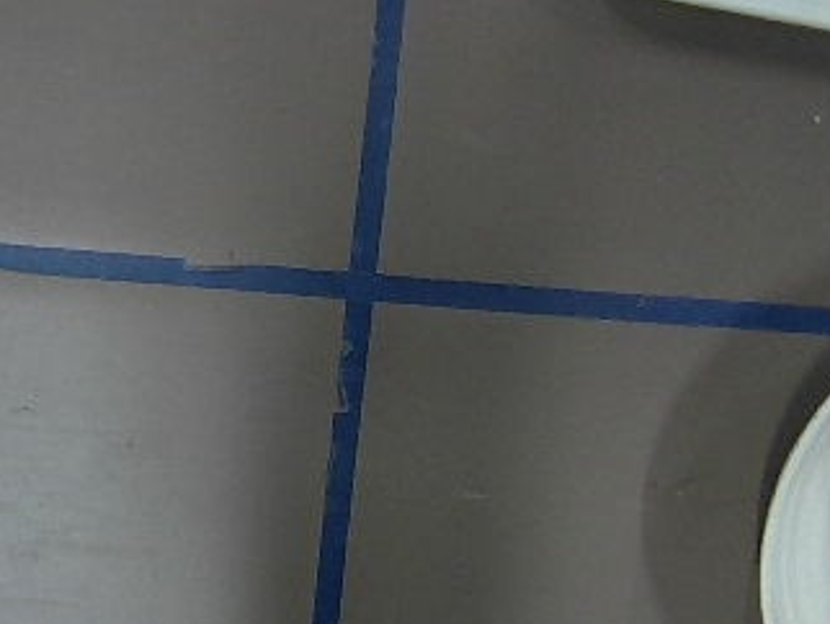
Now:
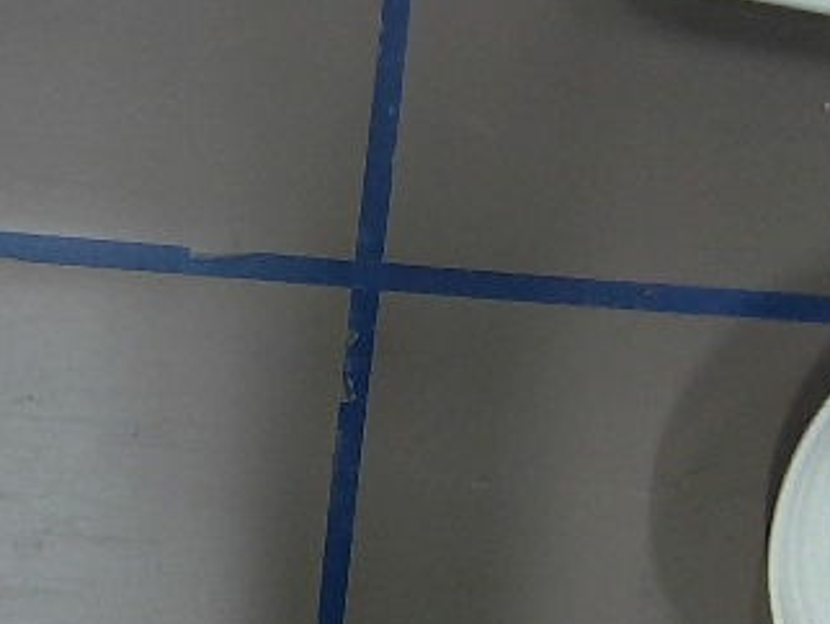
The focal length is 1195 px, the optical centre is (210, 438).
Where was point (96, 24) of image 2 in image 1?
[92, 37]
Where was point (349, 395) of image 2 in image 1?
[343, 406]
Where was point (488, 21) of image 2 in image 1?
[481, 35]
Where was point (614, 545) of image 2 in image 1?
[607, 555]
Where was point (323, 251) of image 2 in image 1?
[318, 263]
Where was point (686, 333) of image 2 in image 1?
[679, 345]
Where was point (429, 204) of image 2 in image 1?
[423, 217]
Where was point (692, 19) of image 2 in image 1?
[683, 33]
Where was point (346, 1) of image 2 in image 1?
[341, 15]
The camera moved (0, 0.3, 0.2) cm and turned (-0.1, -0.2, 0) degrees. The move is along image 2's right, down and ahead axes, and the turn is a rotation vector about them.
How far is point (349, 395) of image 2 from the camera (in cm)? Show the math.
Same point in image 1: (343, 406)
Lens distortion: small
Without the rotation = (343, 406) rotated by (0.1, 0.2, 0) degrees = (347, 404)
Disparity in y = 404 - 395 = 9 px, too small to triangulate
Estimated depth: about 43.6 cm
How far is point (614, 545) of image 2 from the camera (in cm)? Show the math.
Same point in image 1: (607, 555)
Lens distortion: small
Without the rotation = (607, 555) rotated by (0.1, 0.2, 0) degrees = (612, 553)
Disparity in y = 553 - 545 = 8 px, too small to triangulate
Estimated depth: about 44.7 cm
